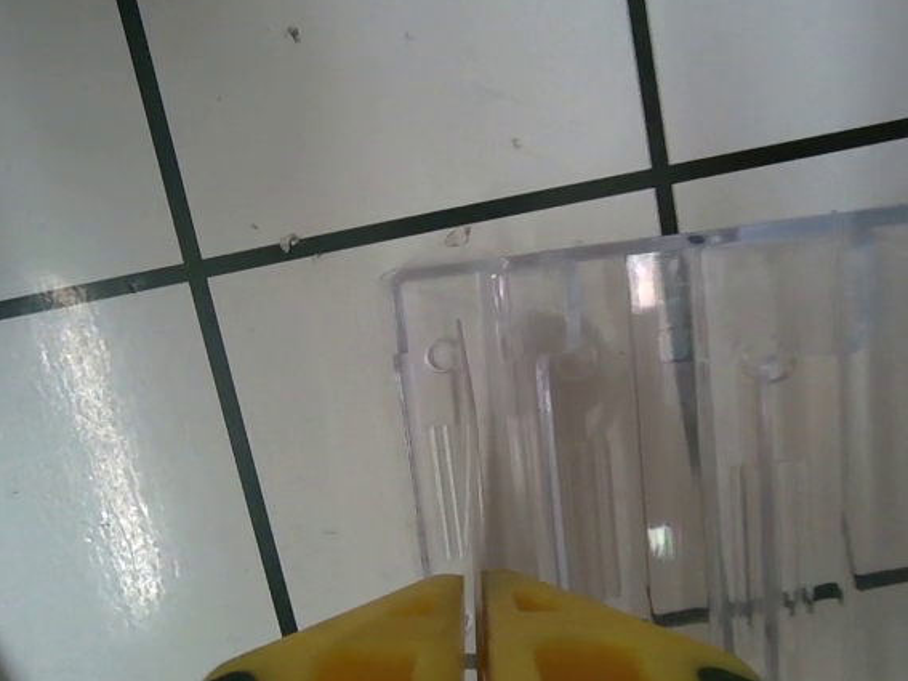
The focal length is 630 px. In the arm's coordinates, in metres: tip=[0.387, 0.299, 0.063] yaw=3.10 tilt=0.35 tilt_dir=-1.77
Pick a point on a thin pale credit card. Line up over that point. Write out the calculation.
Thin pale credit card: at (470, 444)
Where the gripper would land: (458, 500)
Gap right in the picture ≈ 0.003 m
Gap up in the picture ≈ 0.012 m
Picture right, in the arm's axes = (cos(yaw), sin(yaw)) = (cos(3.10), sin(3.10)) = (-0.999, 0.042)
Picture up, in the arm's axes = (-sin(yaw), cos(yaw)) = (-0.042, -0.999)
Move = gap right × picture right + gap up × picture up = 0.003 × (-0.999, 0.042) + 0.012 × (-0.042, -0.999) = (-0.004, -0.012) m
Target = tip + move = (0.387, 0.299) + (-0.004, -0.012) = (0.383, 0.287) m
Length of the move = √((-0.004)² + (-0.012)²) = 0.013 m
Lined up already (within 0.02 m)? 0.013 < 0.02, so yes
